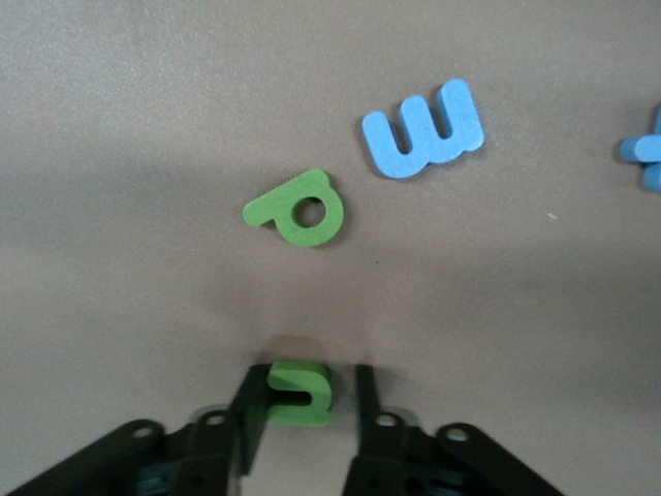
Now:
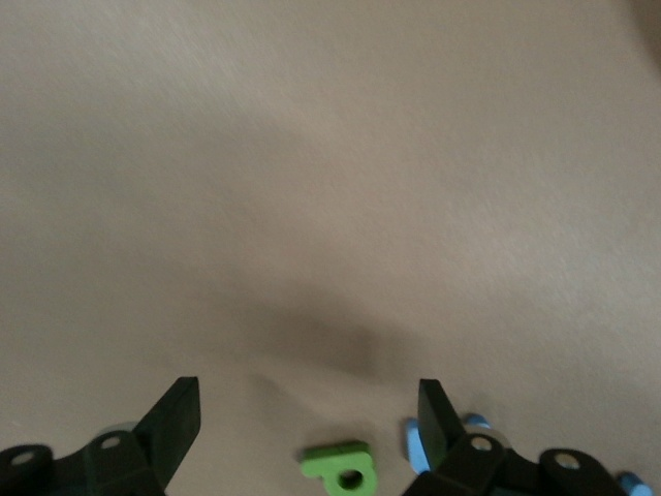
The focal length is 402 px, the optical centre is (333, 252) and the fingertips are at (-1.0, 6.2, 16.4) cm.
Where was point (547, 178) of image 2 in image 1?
out of view
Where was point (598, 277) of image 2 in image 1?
out of view
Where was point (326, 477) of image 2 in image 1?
[279, 218]
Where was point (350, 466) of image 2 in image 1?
[306, 194]
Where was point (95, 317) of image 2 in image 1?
out of view
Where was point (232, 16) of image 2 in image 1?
out of view
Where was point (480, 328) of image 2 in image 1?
out of view
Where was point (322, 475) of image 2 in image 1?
[274, 218]
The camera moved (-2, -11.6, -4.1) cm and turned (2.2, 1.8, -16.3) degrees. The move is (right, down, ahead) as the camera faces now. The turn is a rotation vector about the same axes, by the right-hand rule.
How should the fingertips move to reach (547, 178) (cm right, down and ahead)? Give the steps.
Same point in image 1: out of view, so can't triangulate
Estimated depth: about 16.2 cm
Right of the camera = (x - centre x) * depth / focal length = (547 - 333) * 16.2 / 402 = 8.6 cm
Down from the camera = (y - centre y) * depth / focal length = (178 - 252) * 16.2 / 402 = -3.0 cm
From the fingertips = (right, down, depth) - fingertips = (8.6, -3.0, 16.2) - (-1.0, 6.2, 16.4) = (9.6, -9.2, -0.2) cm
Between the fingers? no
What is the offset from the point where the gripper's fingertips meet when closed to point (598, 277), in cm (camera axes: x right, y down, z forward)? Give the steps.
Same point in image 1: out of view, so can't triangulate
Estimated depth: about 16.7 cm
Right of the camera = (x - centre x) * depth / focal length = (598 - 333) * 16.7 / 402 = 11.0 cm
Down from the camera = (y - centre y) * depth / focal length = (277 - 252) * 16.7 / 402 = 1.0 cm
From the fingertips = (right, down, depth) - fingertips = (11.0, 1.0, 16.7) - (-1.0, 6.2, 16.4) = (12.0, -5.2, 0.3) cm
Between the fingers? no
